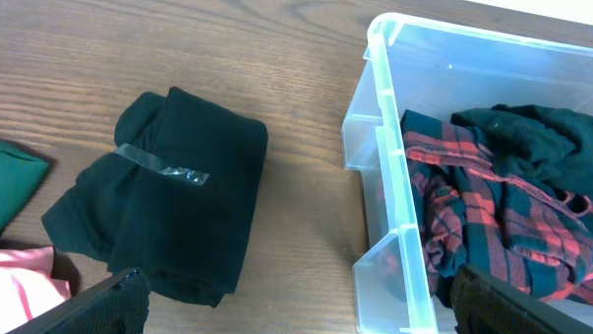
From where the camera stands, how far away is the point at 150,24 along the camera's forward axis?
15.46 inches

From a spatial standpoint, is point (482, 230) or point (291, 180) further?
point (291, 180)

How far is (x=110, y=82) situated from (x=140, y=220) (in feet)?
0.621

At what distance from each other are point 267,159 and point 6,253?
229mm

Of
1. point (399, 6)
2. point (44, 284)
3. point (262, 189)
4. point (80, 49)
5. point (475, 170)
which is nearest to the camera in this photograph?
point (44, 284)

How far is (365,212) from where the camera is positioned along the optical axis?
34.1 centimetres

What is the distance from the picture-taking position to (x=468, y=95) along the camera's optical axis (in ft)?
1.156

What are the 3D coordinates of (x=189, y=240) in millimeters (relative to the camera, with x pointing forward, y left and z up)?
(246, 83, -57)

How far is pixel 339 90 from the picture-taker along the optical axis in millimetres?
407

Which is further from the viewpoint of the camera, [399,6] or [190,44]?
[399,6]

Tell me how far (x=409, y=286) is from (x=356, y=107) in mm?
213

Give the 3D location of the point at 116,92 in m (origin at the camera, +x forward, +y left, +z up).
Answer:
(0.341, 0.194, 0.081)

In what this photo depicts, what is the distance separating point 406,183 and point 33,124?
0.347 metres

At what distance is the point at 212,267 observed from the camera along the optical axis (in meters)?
0.245

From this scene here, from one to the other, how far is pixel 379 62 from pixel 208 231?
7.40 inches

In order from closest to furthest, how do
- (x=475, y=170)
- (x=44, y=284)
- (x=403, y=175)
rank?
(x=403, y=175) < (x=44, y=284) < (x=475, y=170)

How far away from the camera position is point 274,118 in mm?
368

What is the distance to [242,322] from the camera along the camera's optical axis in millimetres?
270

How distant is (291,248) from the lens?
307mm

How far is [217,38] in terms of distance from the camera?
40.4cm

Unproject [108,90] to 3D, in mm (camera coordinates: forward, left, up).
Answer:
(340, 203, 83)

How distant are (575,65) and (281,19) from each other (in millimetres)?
338

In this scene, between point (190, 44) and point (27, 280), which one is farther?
point (190, 44)
